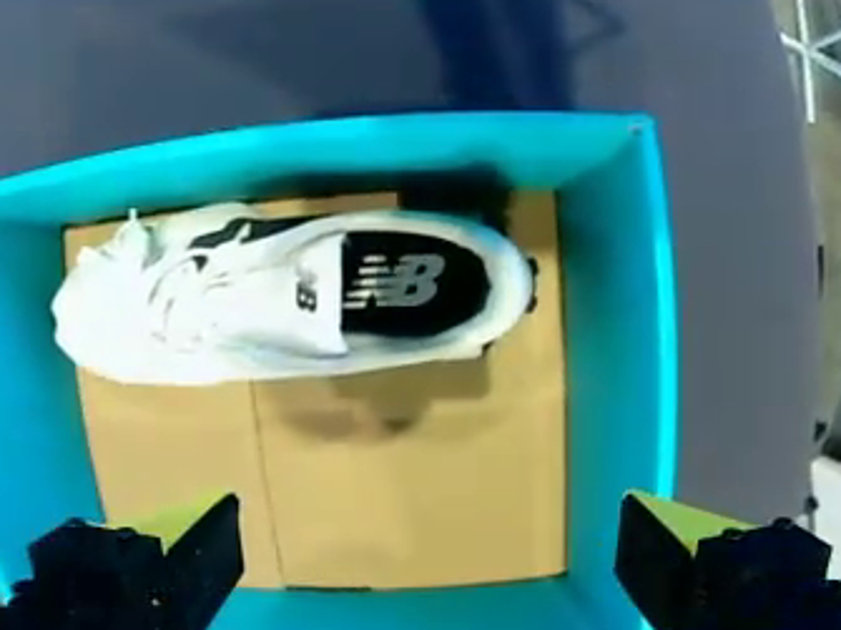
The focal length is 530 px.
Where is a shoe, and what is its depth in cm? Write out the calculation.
Location: (204, 297)
Edge pixels: (293, 219), (293, 375)
Span in the image = 375 − 219 = 156 px
Actual span ≈ 7.3 cm
Depth = focal length × actual span ÷ span in the image = 530 × 7.3 ÷ 156 = 24.8 cm
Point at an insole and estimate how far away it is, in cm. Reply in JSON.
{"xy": [412, 287], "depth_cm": 29.6}
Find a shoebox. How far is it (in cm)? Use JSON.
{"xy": [362, 623], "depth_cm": 30.6}
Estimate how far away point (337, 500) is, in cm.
34.3
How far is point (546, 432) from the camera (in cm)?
34.9
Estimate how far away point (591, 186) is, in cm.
27.7
